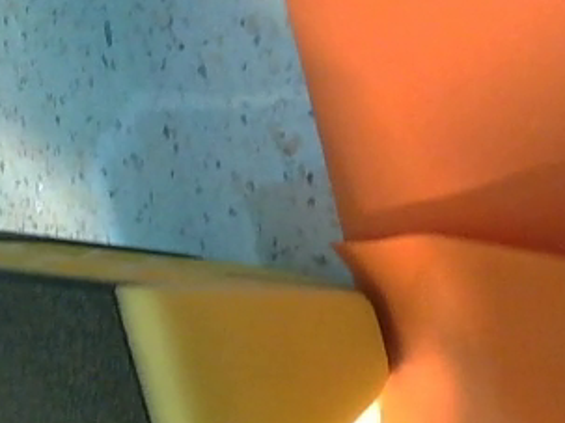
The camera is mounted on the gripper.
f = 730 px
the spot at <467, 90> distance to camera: 90 mm.
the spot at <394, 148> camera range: 101 mm.
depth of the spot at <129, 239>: 177 mm.
